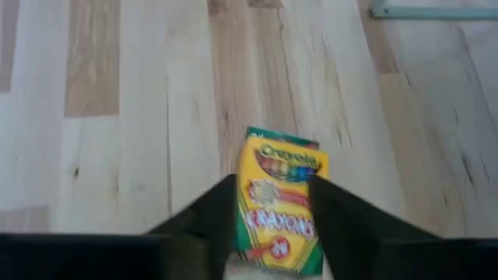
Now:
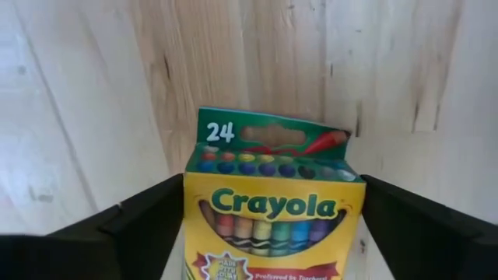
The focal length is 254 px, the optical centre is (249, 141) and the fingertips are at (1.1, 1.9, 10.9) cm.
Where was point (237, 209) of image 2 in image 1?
[272, 155]
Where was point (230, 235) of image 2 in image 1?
[268, 168]
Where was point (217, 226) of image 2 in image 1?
[262, 163]
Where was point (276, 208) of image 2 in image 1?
[290, 157]
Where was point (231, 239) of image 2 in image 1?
[268, 170]
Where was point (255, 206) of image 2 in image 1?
[281, 154]
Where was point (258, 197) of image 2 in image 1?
[282, 150]
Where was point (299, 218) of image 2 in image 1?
[301, 164]
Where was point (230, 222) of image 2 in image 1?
[269, 161]
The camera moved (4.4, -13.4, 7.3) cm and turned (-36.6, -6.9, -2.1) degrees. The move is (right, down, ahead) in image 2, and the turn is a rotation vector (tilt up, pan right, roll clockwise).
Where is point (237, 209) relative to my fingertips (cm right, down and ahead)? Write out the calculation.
Match in image 1: (272, 155)
Lens distortion: small
Without the rotation = (272, 155) rotated by (36.6, 6.9, 2.1) degrees = (315, -27)
Parallax in y = -27 - 209 = -236 px
Pixels from centre = -27 - 141 = -168 px
Depth = (focal length * move down - pixels from centre * move ahead) / parallax = (254 * (-13.4) - (-168) * 7.3) / (-236) = (-3403.6 - (-1226.4)) / (-236) = -2177.2 / (-236) = 9.2 cm
Right of the camera = (x - centre x) * depth / focal length = (237 - 249) * 9.2 / 254 = -0.4 cm
Down from the camera = (y - centre y) * depth / focal length = (209 - 141) * 9.2 / 254 = 2.5 cm
Offset = (right, down, depth) - fingertips = (-0.4, 2.5, 9.2) - (1.1, 1.9, 10.9) = (-1.5, 0.6, -1.7) cm
Would closing now pinch that exact spot? yes
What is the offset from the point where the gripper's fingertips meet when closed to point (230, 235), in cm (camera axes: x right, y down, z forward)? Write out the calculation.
Match in image 1: (268, 168)
Lens distortion: small
Without the rotation = (268, 168) rotated by (36.6, 6.9, 2.1) degrees = (308, -9)
Parallax in y = -9 - 235 = -244 px
Pixels from centre = -9 - 141 = -150 px
Depth = (focal length * move down - pixels from centre * move ahead) / parallax = (254 * (-13.4) - (-150) * 7.3) / (-244) = (-3403.6 - (-1095)) / (-244) = -2308.6 / (-244) = 9.5 cm
Right of the camera = (x - centre x) * depth / focal length = (230 - 249) * 9.5 / 254 = -0.7 cm
Down from the camera = (y - centre y) * depth / focal length = (235 - 141) * 9.5 / 254 = 3.5 cm
Offset = (right, down, depth) - fingertips = (-0.7, 3.5, 9.5) - (1.1, 1.9, 10.9) = (-1.8, 1.6, -1.4) cm
Would closing now pinch that exact spot? maybe
